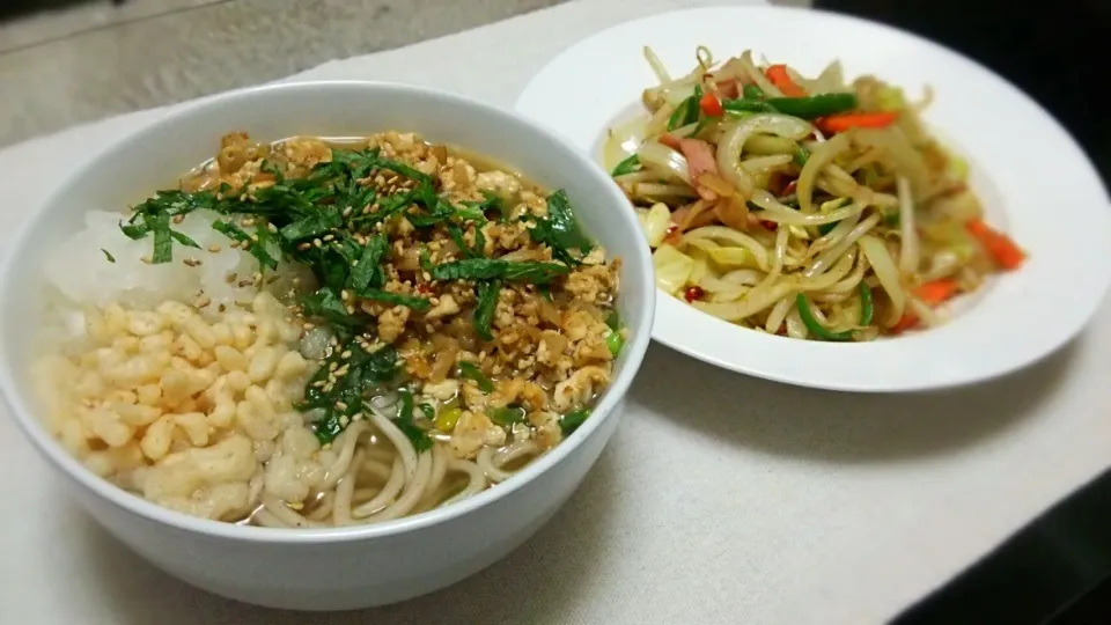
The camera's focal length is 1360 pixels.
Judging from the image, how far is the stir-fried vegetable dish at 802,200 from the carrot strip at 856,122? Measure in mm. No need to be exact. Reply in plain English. The distance is about 43 millimetres.
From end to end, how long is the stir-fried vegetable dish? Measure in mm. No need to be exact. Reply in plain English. Around 167 millimetres long.
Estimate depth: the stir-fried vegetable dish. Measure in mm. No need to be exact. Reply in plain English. Somewhere near 526 millimetres.
